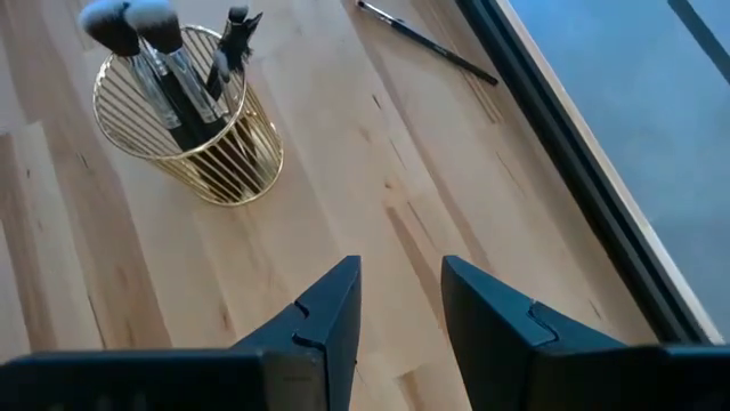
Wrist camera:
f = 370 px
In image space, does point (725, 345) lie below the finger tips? Yes.
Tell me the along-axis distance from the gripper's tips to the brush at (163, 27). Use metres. 0.11 metres.
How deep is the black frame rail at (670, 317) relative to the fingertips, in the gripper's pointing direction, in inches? 5 inches.
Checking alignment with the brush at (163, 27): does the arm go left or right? Left.
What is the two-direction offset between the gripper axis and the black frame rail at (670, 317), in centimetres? Right: 20 centimetres, then down: 11 centimetres.
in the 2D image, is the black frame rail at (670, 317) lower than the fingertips Yes.
